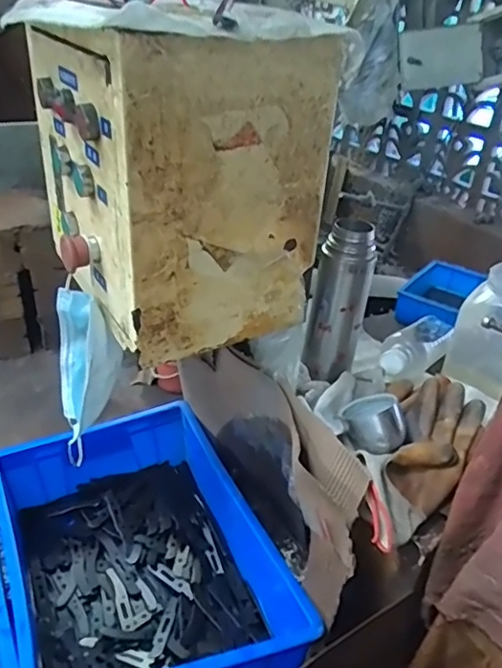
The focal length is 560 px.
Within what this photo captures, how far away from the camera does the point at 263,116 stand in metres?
0.46

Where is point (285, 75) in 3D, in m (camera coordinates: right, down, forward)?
(0.028, -0.214, 0.453)

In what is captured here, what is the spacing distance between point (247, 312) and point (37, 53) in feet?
1.09

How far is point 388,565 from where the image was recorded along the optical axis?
0.61m

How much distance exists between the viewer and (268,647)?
1.892 feet

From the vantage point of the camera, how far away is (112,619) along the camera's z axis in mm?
712

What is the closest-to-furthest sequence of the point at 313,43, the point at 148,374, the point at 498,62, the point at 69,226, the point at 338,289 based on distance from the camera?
the point at 313,43
the point at 69,226
the point at 338,289
the point at 148,374
the point at 498,62

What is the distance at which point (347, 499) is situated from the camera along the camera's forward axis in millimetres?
544

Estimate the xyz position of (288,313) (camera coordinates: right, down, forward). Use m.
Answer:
(0.040, -0.022, 0.592)

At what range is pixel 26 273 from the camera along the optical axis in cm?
212.1

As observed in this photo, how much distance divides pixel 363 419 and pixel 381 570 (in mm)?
174

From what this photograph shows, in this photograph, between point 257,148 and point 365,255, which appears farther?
point 365,255

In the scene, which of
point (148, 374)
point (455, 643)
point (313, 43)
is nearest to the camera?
point (313, 43)

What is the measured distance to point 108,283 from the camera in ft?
1.78

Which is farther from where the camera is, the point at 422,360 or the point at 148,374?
the point at 148,374

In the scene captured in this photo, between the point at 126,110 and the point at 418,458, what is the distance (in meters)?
0.42

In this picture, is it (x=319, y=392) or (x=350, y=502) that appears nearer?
(x=350, y=502)

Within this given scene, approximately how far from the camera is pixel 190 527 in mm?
810

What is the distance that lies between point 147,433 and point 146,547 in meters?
0.17

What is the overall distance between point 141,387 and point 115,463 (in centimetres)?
125.4

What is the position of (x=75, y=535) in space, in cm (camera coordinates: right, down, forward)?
(-25.5, 29.1, 80.7)

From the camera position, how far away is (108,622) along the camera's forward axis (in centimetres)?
70.8

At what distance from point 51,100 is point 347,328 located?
411mm
